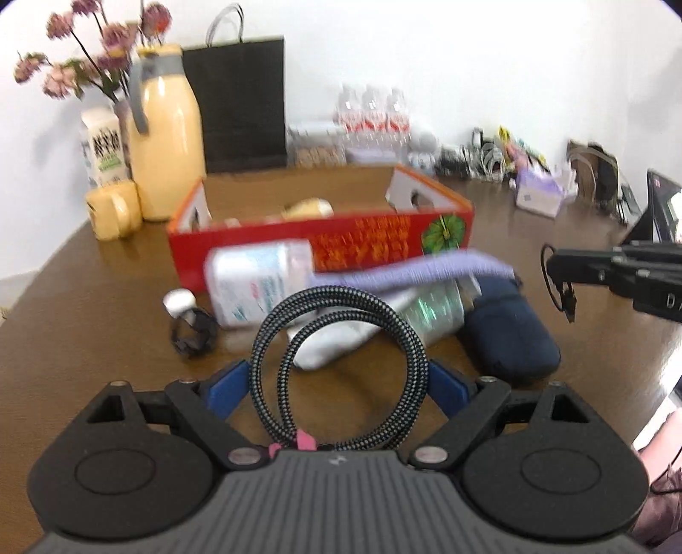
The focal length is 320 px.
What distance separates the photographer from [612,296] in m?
0.32

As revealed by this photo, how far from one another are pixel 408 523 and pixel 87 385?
0.27m

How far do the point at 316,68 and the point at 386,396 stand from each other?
2.457ft

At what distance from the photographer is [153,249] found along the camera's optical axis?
1.299ft

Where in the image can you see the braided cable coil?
(341, 367)

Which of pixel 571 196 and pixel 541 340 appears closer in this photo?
pixel 541 340

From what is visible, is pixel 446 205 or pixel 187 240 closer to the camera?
pixel 187 240

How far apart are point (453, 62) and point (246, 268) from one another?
872 mm

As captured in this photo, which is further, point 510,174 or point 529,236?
point 510,174

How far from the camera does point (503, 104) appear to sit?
2.631 feet

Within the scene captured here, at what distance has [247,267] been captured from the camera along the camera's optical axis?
9.16 inches

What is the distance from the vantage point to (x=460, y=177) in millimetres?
781

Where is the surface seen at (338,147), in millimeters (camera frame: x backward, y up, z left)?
(-641, 295, 2)

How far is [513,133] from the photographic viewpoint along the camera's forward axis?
86.2 centimetres

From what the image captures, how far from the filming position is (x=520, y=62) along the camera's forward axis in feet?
2.39

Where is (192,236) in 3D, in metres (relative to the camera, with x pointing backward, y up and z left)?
(-0.270, 0.045, 0.135)

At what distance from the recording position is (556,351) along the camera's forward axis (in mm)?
209

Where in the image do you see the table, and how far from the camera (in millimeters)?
(107, 298), 295 millimeters

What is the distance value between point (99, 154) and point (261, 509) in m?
0.68
